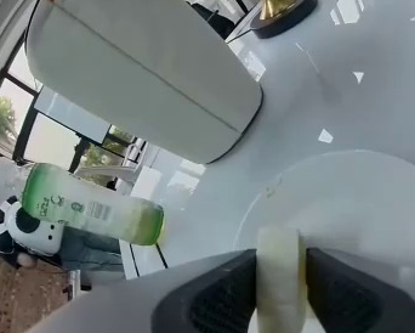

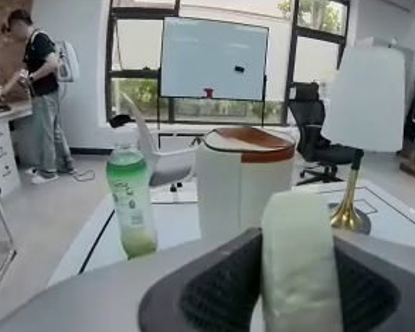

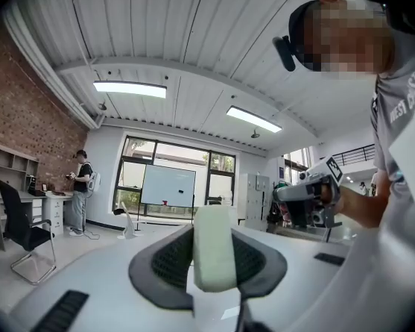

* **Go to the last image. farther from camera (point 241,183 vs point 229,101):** Point 241,183.
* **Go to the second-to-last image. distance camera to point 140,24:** 2.698m.
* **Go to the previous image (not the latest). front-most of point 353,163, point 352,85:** Point 352,85.
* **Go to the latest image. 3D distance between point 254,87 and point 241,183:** 2.500m.
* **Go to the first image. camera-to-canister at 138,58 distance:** 0.133m.
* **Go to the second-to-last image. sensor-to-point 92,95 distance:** 2.753m.
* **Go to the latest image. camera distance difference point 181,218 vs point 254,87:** 1.415m.
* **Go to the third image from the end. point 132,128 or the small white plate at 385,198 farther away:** Point 132,128.
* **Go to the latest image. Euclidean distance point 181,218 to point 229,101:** 3.122m.
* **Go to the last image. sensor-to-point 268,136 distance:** 3.044m.
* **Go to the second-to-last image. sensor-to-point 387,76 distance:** 0.231m.
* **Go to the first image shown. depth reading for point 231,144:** 0.199m.
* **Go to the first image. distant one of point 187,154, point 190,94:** Point 187,154.
